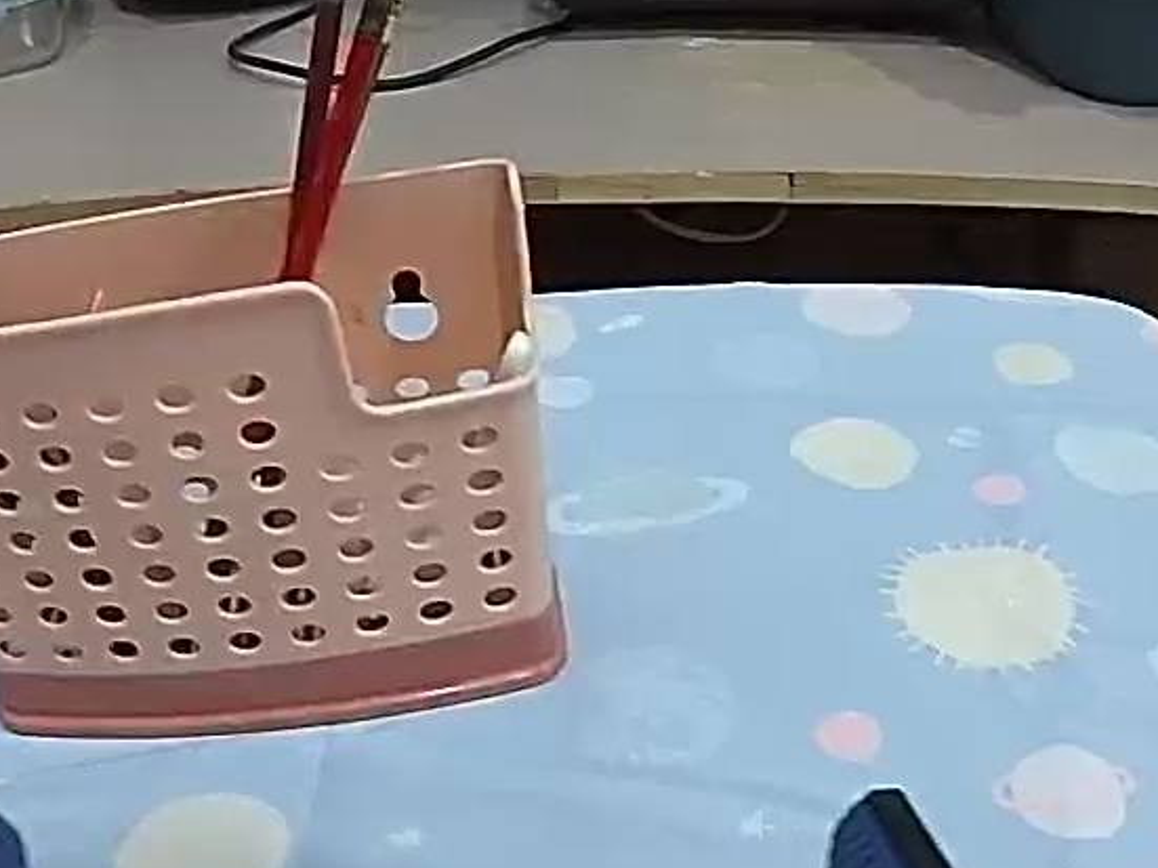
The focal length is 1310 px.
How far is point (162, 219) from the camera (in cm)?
36.8
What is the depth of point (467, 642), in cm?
38.7
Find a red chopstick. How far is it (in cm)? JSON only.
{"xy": [368, 40], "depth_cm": 31.8}
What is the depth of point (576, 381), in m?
0.530
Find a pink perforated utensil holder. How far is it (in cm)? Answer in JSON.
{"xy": [204, 494], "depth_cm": 34.9}
